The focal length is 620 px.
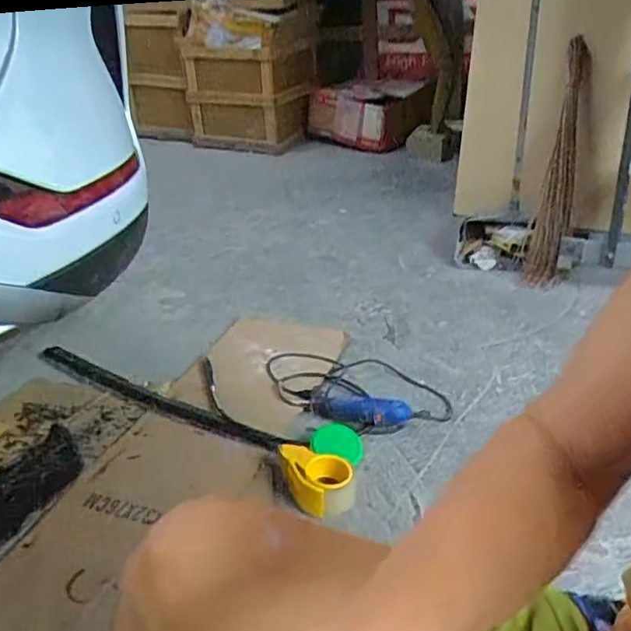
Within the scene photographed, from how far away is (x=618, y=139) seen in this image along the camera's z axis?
5.579 ft

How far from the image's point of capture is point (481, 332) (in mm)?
1502

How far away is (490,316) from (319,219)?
82.9 cm

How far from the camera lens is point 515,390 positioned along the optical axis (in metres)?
1.269

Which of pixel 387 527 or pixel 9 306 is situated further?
pixel 387 527

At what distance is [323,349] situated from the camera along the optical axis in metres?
1.468

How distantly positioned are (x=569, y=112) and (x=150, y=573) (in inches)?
66.15

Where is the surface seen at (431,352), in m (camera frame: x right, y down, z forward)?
(0.270, 0.085, 1.431)

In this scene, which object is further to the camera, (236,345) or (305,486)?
(236,345)

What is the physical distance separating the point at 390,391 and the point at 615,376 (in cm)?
96.0

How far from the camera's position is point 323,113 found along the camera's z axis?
2732 mm

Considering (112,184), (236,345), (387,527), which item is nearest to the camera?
(112,184)

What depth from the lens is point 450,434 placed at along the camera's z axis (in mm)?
1170

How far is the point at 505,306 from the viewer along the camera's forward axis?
161.5 centimetres

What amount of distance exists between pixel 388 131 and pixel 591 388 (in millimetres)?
2636

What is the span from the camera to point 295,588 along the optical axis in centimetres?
39.6

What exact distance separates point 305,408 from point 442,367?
0.335 metres

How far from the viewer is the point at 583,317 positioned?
1.488 m

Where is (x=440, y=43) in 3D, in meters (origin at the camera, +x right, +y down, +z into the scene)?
(0.511, -1.110, 2.507)

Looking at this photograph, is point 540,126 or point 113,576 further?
point 540,126

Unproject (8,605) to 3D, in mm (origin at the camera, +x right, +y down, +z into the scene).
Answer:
(-445, 422, 893)

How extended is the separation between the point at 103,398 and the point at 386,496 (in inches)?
25.88

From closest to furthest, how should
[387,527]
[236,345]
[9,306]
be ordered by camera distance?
[9,306]
[387,527]
[236,345]
